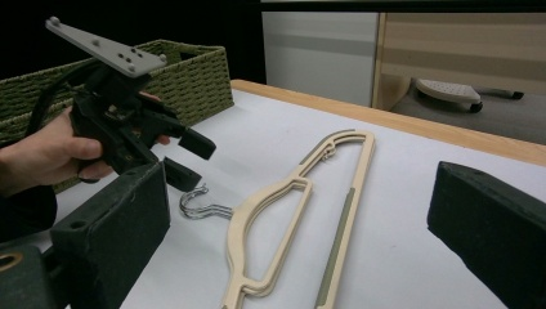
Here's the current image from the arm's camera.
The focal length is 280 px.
Roughly how far is the spot at (104, 99) from the spot at (532, 36) in the actual scene (cm)? 141.9cm
Tell me the distance between the camera and the spot at (338, 220). Answer in cm. 31.0cm
Let me know the depth of the spot at (215, 124). Answer in cm. 53.8cm
depth from camera for the spot at (110, 177)
Answer in cm. 42.5cm
Between the spot at (314, 128) and the spot at (215, 124), how far is it (cm)? 19.0cm
Can you measure the spot at (412, 110) to the spot at (110, 177) (cm)? 176.3cm
what is the distance from camera to the spot at (412, 110) minus the distance to the spot at (104, 99)
Answer in cm. 149.1cm
Which is farther out, the spot at (532, 36) or the spot at (314, 128)? the spot at (532, 36)
